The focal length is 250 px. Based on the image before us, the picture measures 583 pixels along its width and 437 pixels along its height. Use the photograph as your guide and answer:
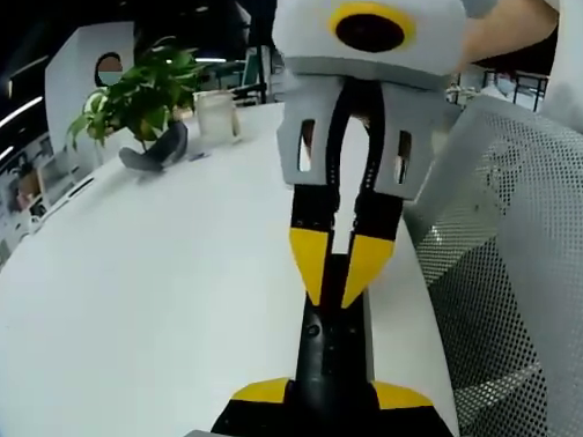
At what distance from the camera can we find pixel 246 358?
132 millimetres

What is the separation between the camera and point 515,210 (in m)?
0.14

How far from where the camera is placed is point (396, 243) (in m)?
0.21

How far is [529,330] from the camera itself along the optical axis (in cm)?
9.2

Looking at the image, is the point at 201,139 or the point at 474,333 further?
the point at 201,139

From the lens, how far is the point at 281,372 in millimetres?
122

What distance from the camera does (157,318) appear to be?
0.17 m

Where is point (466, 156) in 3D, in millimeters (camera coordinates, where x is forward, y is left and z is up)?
(192, -167, 70)

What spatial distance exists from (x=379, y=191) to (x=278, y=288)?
0.11 m

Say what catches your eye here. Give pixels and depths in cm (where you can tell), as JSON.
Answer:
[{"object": "white table", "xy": [137, 309], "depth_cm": 17.4}, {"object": "slim black remote control", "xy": [331, 361], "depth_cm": 10.2}, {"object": "pale jar", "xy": [218, 115], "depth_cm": 51.1}, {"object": "grey mesh chair", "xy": [541, 297]}, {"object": "potted plant", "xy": [142, 89]}]

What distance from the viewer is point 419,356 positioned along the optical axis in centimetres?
11.5

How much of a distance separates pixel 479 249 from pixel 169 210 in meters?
0.37

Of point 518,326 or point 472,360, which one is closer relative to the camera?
point 518,326

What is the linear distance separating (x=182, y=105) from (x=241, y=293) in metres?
0.54

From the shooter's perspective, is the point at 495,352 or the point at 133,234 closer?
the point at 495,352

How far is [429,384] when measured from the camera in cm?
9.8

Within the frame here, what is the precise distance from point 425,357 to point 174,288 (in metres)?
0.20

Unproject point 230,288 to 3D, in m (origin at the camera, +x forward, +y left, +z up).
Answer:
(0.184, 0.049, -0.053)
